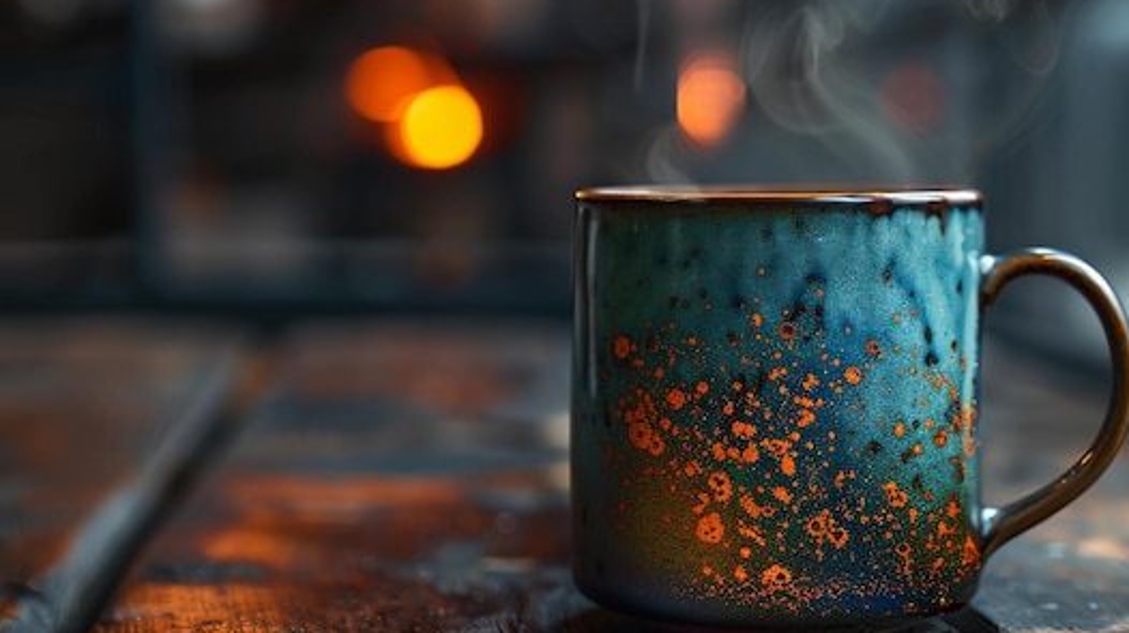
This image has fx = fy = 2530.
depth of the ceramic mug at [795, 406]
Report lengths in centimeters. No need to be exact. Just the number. 52
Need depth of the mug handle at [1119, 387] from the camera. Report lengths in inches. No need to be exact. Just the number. 21
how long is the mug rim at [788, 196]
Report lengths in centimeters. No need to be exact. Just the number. 8
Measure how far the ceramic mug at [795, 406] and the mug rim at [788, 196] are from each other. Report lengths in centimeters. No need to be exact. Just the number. 4
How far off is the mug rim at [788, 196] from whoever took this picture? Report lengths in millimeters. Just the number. 524
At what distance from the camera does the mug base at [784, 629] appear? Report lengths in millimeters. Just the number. 520
